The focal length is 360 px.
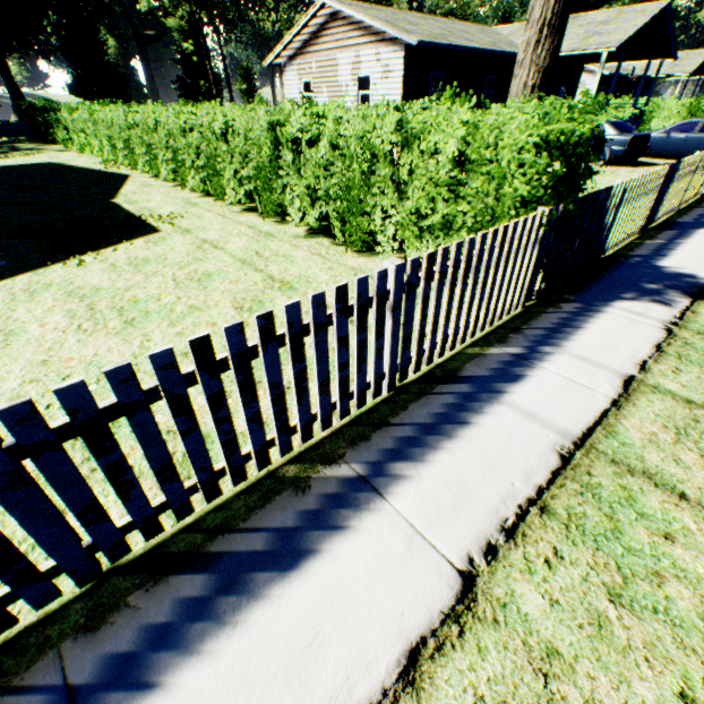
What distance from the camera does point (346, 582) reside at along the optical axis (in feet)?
6.62

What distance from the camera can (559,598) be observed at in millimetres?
1942

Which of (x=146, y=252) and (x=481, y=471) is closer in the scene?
(x=481, y=471)

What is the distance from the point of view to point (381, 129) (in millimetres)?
5315

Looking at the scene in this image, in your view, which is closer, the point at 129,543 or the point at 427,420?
the point at 129,543

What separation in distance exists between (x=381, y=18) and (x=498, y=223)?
19.3 m

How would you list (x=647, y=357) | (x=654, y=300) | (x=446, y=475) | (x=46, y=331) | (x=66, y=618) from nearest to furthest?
(x=66, y=618), (x=446, y=475), (x=647, y=357), (x=46, y=331), (x=654, y=300)

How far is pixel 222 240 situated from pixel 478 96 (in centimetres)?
2105

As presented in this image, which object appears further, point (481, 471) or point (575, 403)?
point (575, 403)

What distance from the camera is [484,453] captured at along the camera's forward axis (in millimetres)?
2755

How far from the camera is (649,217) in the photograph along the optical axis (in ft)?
24.3

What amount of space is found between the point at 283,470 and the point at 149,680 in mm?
1243

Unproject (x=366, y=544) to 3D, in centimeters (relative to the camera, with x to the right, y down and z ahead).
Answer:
(8, 117, 219)

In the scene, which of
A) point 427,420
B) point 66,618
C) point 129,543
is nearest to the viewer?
point 66,618

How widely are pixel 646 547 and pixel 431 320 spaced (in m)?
2.15

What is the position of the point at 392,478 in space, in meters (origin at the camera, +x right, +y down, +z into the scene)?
(0.28, 0.90, 2.58)

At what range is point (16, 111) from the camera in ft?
212

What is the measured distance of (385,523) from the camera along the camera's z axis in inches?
90.5

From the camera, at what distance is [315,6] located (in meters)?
18.5

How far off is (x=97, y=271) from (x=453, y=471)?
21.5 ft

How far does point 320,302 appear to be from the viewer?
2.36 metres

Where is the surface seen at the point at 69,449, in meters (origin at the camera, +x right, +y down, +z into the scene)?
(-2.30, 0.80, 2.93)

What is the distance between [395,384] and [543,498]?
1.49m
